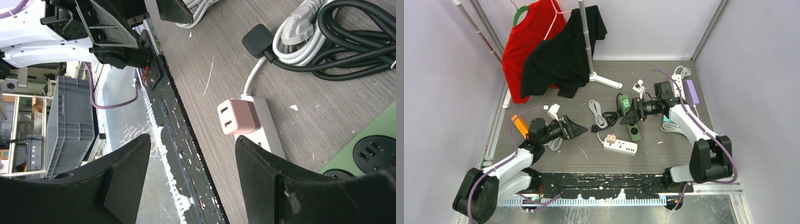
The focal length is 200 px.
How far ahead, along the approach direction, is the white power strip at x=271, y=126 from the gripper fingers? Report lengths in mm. ~79 millimetres.
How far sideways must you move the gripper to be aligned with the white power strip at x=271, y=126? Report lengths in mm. Right by 105 millimetres.
